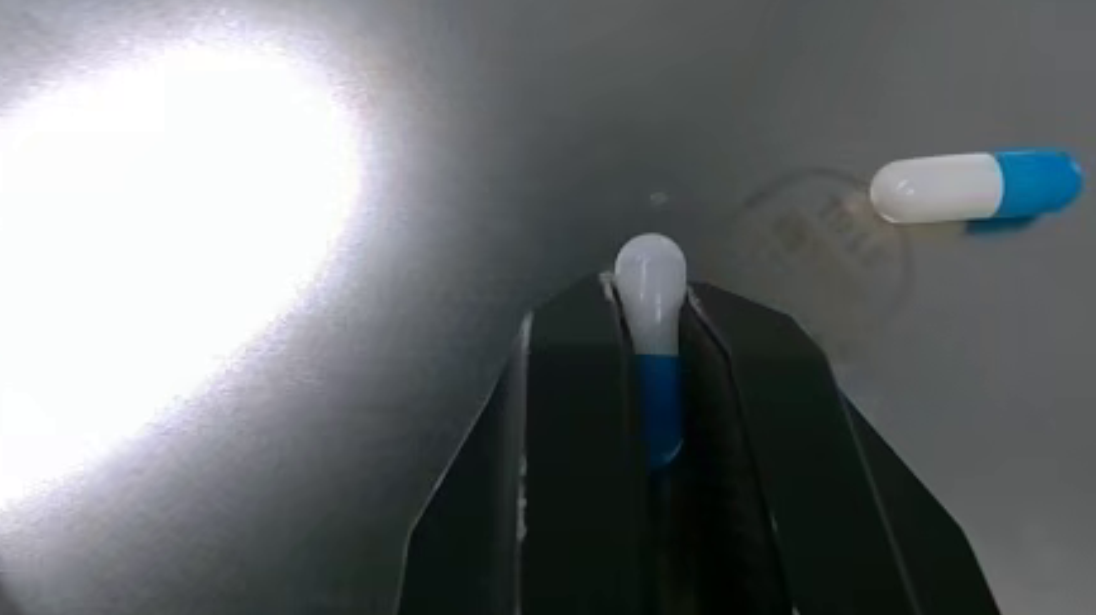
**Question:** longest dimension the capsule @ [1011, 183]
Answer in millimeters. Just the number.
**Answer:** 25

**Question:** Range to the capsule @ [1011, 183]? Answer in millimeters. Just the number.
**Answer:** 113

